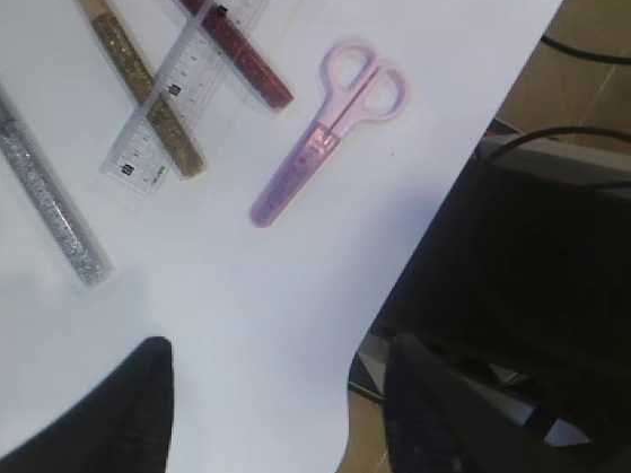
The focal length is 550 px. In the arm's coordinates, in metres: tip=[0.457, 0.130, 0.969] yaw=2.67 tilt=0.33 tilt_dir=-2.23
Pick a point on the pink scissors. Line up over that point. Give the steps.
Pink scissors: at (345, 110)
Where the gripper would land: (253, 265)
Error right in the picture ≈ 0.052 m
Error up in the picture ≈ 0.091 m
Picture right, in the arm's axes = (cos(yaw), sin(yaw)) = (cos(2.67), sin(2.67)) = (-0.891, 0.454)
Picture up, in the arm's axes = (-sin(yaw), cos(yaw)) = (-0.454, -0.891)
Move = error right · picture right + error up · picture up = 0.052 · (-0.891, 0.454) + 0.091 · (-0.454, -0.891) = (-0.088, -0.057) m
Target = tip + move = (0.457, 0.130) + (-0.088, -0.057) = (0.369, 0.073) m
Distance to move = √((-0.088)² + (-0.057)²) = 0.105 m
Lined up before the move (within 0.02 m)? 0.105 ≥ 0.02, so no
